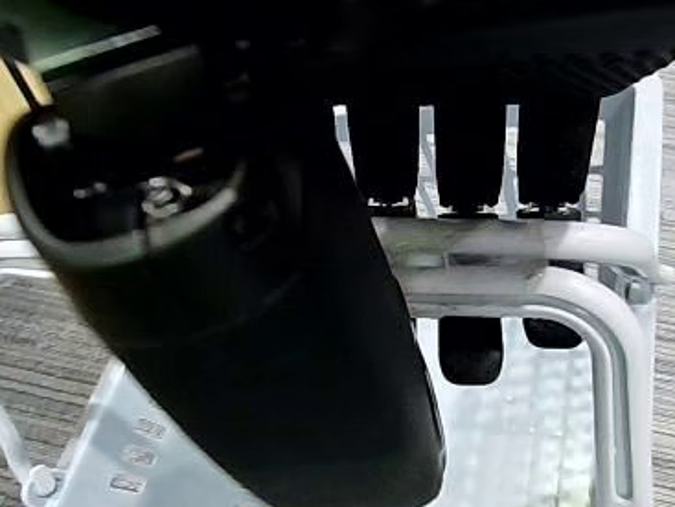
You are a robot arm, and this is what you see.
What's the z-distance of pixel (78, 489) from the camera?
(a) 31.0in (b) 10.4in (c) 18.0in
(b) 10.4in
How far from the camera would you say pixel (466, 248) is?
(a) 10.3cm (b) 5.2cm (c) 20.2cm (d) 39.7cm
(a) 10.3cm
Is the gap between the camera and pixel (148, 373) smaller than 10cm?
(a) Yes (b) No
(a) Yes
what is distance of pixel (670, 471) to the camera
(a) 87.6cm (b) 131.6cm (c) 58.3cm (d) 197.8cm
(c) 58.3cm
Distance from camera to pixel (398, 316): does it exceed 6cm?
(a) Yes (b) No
(a) Yes
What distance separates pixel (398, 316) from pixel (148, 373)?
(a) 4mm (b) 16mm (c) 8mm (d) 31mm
(d) 31mm
